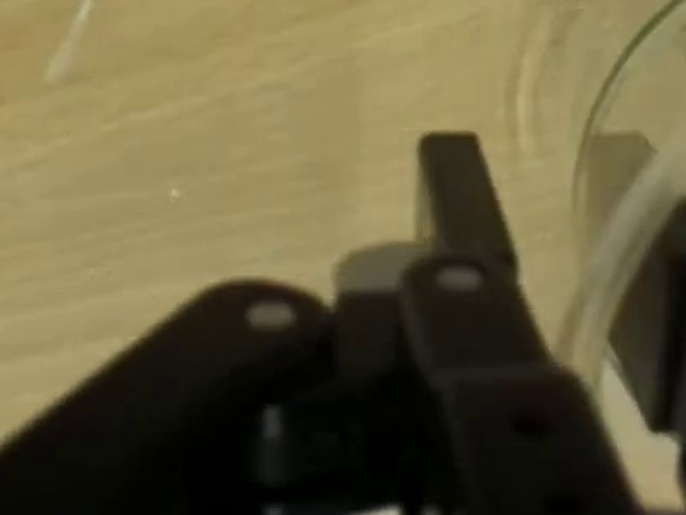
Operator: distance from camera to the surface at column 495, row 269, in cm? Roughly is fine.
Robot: around 13 cm
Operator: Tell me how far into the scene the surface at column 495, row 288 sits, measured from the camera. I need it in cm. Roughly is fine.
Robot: around 12 cm
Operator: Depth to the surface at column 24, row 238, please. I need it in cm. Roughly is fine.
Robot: around 22 cm
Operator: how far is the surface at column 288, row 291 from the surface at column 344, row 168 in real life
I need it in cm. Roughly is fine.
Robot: around 9 cm
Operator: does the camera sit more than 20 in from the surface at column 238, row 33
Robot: no
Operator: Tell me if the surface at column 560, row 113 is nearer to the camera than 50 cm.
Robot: yes
